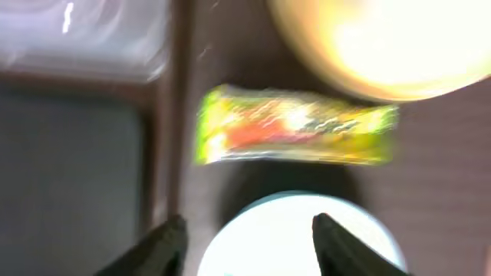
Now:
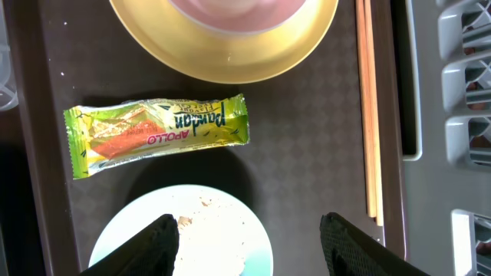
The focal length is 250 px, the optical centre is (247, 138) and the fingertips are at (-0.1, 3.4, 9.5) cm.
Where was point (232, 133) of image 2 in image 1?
[368, 148]
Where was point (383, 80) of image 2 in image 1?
out of view
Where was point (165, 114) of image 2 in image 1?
[297, 114]
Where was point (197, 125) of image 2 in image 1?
[328, 132]
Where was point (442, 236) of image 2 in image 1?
out of view
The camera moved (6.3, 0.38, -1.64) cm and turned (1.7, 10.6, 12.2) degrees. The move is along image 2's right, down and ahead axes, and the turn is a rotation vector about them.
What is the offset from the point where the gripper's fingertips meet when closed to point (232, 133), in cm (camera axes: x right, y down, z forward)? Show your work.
Same point in image 1: (368, 148)
Lens distortion: small
Corrected for the turn = (368, 148) rotated by (-1.7, -10.6, -12.2) degrees = (316, 135)
Shift in x = 316 - 232 = 84 px
Pixels from centre = 316 - 247 = 69 px
Depth = (focal length * move right - pixels from centre * move ahead) / shift = (250 * 6.3 - 69 * (-1.64)) / 84 = (1575 - (-113.16)) / 84 = 1688.16 / 84 = 20.1 cm
Right of the camera = (x - centre x) * depth / focal length = (232 - 247) * 20.1 / 250 = -1.2 cm
Down from the camera = (y - centre y) * depth / focal length = (133 - 138) * 20.1 / 250 = -0.4 cm
Offset = (right, down, depth) - fingertips = (-1.2, -0.4, 20.1) - (-0.1, 3.4, 9.5) = (-1.1, -3.8, 10.6) cm
Would closing now pinch that exact spot? no
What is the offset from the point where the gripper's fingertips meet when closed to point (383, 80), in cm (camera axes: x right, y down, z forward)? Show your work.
Same point in image 1: out of view, so can't triangulate
Estimated depth ~ 22.7 cm
Right of the camera ~ 12.5 cm
Down from the camera ~ -5.4 cm
Offset = (right, down, depth) - fingertips = (12.5, -5.4, 22.7) - (-0.1, 3.4, 9.5) = (12.6, -8.8, 13.2) cm
Would closing now pinch that exact spot? no
